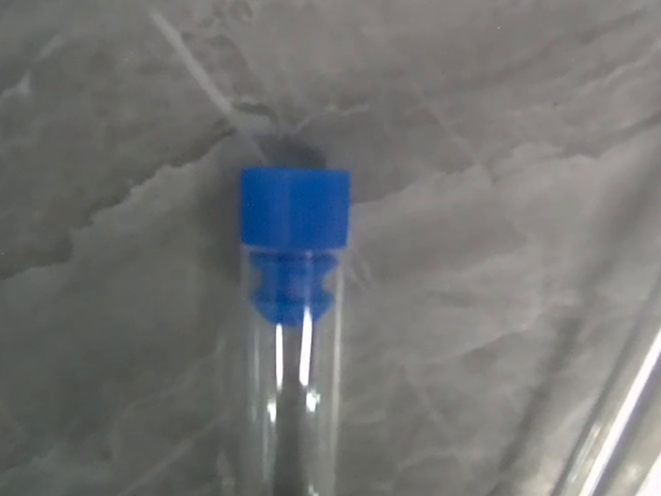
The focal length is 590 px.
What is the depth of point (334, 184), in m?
0.079
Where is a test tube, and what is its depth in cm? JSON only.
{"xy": [293, 228], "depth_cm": 7.7}
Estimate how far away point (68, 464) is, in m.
0.098
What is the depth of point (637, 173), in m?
0.080
